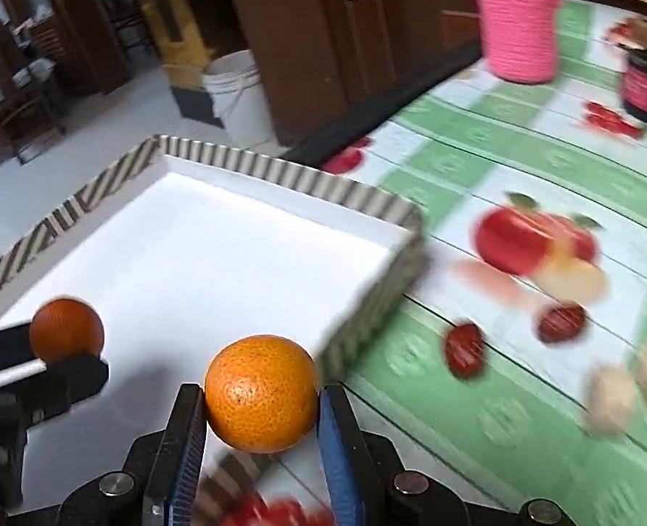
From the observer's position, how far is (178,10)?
1.752 m

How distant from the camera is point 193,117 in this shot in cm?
228.8

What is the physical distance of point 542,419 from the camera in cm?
17.4

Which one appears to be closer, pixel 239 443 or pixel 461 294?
pixel 239 443

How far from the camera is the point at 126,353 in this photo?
0.221 metres

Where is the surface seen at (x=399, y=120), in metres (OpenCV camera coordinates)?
(0.066, -0.119, 0.362)

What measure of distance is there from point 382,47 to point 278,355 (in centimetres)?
145.6

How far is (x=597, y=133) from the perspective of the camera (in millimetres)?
316

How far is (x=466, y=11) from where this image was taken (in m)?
1.121

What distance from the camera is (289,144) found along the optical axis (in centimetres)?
184.3

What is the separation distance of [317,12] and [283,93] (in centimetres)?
43.0

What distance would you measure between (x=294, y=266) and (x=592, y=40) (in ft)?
1.564

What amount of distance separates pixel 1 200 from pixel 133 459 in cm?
290.7

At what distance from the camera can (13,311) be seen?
9.95 inches

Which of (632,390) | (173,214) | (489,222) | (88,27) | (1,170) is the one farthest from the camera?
(88,27)

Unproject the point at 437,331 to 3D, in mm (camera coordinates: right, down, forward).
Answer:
(57, 34, 217)

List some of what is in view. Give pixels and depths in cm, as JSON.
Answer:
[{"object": "lighter orange", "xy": [262, 393], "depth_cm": 11.0}]

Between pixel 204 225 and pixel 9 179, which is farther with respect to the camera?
pixel 9 179
